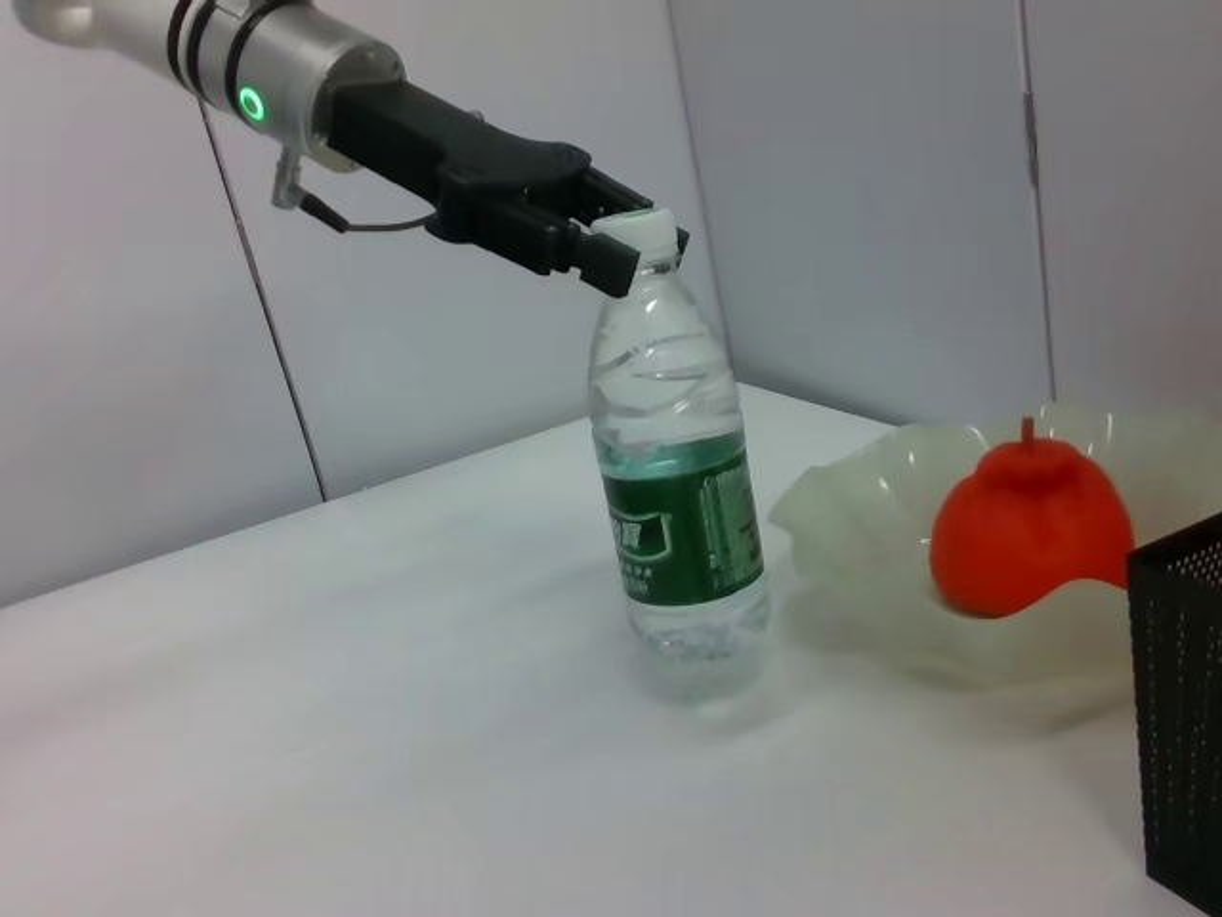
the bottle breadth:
2.4 inches
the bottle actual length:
8.4 inches
